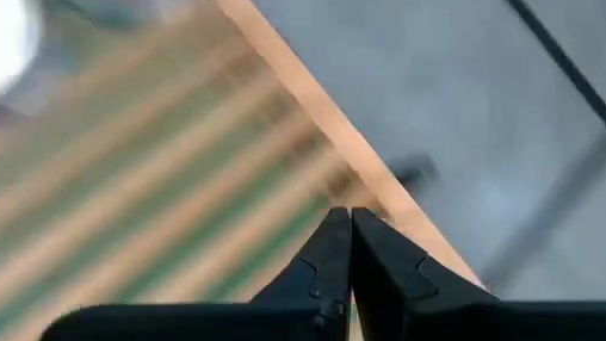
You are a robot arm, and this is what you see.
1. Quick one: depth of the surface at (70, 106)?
approximately 183 millimeters
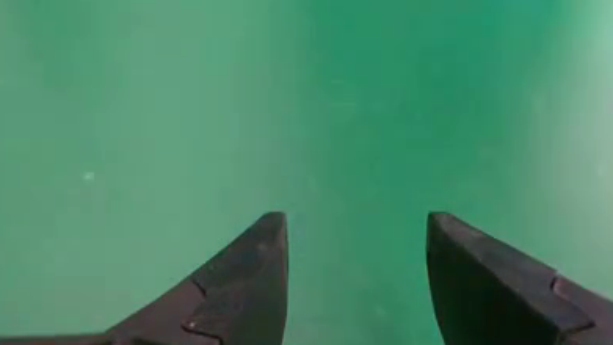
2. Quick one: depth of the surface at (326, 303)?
approximately 159 millimeters
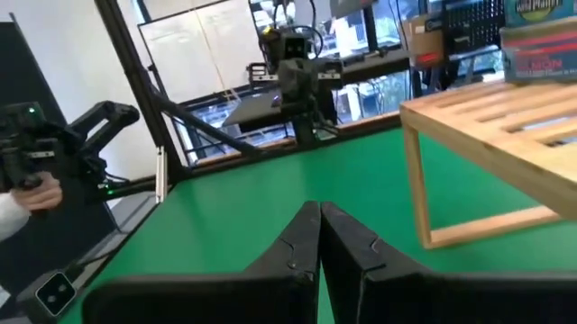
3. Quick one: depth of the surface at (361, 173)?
approximately 560 millimeters
